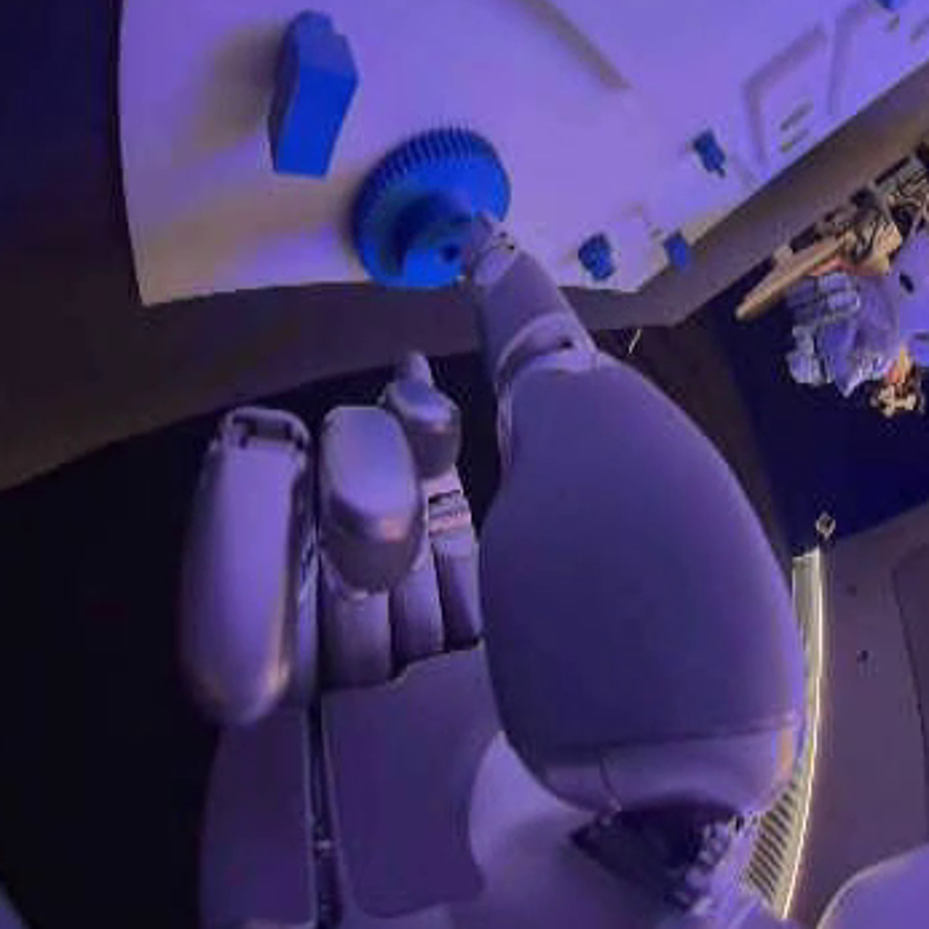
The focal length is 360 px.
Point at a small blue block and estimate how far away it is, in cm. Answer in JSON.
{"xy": [314, 81], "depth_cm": 4.8}
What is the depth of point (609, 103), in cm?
11.7
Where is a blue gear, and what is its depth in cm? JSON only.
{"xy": [418, 210], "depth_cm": 11.1}
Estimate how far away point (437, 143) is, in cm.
10.1
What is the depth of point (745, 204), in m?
0.273
